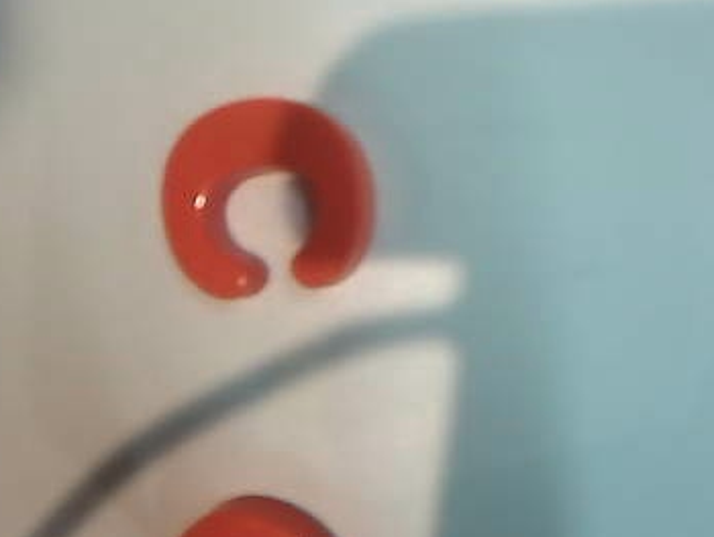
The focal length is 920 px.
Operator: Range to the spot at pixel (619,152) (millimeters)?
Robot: 94 millimeters.
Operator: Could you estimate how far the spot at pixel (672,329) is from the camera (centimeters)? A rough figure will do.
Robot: 9 centimeters.
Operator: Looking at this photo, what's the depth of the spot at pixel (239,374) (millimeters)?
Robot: Around 106 millimeters.
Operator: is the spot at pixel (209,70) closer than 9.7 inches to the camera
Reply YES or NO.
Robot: YES
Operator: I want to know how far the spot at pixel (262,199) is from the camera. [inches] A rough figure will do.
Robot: 4 inches, roughly.
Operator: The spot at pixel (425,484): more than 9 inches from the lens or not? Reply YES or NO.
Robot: NO
